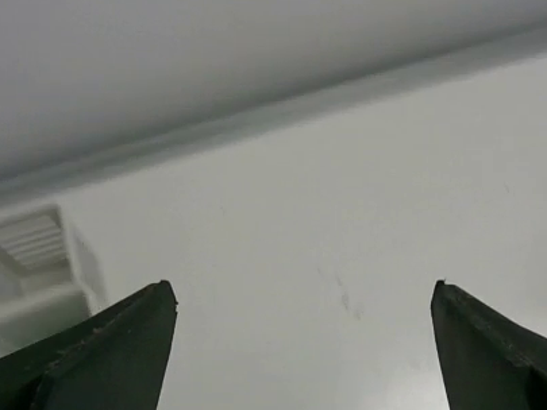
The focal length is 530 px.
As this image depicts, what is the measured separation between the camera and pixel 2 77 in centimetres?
49.5

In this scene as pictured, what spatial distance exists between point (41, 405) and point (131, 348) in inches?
1.45

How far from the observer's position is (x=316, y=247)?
0.538 metres

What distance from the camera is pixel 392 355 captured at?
483 millimetres

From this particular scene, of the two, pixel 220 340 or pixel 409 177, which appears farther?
pixel 409 177

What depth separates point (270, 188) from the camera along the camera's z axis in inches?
22.59

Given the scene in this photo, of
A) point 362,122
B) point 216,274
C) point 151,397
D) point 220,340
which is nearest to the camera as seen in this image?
point 151,397

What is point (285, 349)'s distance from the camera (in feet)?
1.601

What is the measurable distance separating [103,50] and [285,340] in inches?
12.46

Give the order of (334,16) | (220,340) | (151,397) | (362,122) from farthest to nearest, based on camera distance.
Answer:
(362,122)
(334,16)
(220,340)
(151,397)

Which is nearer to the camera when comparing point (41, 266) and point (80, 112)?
point (41, 266)

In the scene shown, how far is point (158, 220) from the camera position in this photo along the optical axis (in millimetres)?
557

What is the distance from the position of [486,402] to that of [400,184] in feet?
1.601

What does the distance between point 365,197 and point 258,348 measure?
19.7 cm

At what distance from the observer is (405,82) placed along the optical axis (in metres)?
0.644

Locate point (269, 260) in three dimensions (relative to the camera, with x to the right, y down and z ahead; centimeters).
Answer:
(-0.3, 5.6, 53.3)

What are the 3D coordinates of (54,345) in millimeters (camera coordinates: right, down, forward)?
(-40, 26, 101)

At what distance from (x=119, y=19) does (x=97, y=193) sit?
7.13 inches

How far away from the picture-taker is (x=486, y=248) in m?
0.533

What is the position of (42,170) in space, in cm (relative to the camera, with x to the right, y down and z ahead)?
(-24.6, -3.6, 59.5)

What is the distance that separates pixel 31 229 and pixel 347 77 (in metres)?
0.397

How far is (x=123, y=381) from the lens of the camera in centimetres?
11.4
